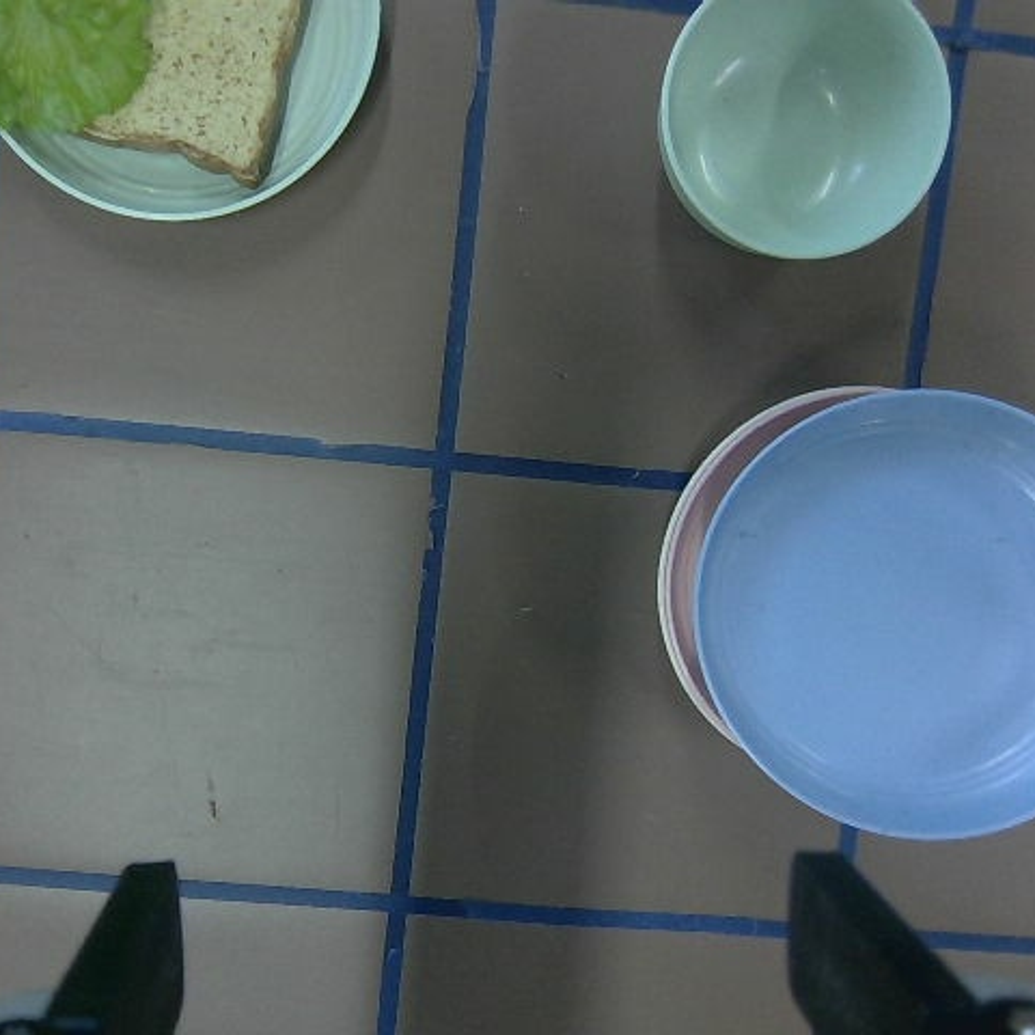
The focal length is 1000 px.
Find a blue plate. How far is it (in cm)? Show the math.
Pixel: (891, 572)
Opposite edges: (890, 393), (890, 833)
Size in the image = 833 - 393 = 440 px
Real size ≈ 20.5 cm
Distance from the camera = focal length · real size / size in the image = 1000 · 20.5 / 440 = 46.6 cm
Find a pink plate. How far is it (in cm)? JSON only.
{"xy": [712, 479], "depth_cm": 49.4}
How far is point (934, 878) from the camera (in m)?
0.548
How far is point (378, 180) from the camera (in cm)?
50.5
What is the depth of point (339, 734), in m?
0.527
